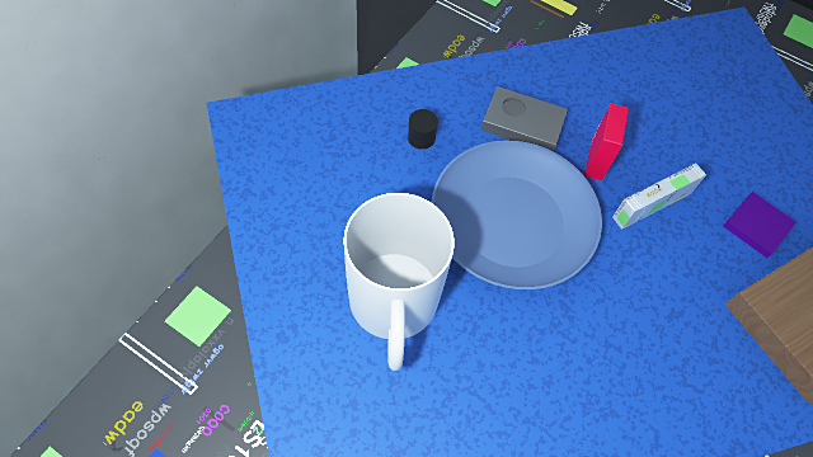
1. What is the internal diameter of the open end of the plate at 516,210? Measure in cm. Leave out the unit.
15
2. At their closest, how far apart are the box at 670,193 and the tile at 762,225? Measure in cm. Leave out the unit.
4
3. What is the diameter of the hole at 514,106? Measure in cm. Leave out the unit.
2
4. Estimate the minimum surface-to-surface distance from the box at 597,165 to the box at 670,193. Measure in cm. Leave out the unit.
4
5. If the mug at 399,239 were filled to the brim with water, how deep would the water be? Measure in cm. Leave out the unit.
10
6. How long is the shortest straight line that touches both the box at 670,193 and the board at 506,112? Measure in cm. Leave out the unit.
8
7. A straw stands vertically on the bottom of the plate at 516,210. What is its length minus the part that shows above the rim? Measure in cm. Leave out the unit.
2
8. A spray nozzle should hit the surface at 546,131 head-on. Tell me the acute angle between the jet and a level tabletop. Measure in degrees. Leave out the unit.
90
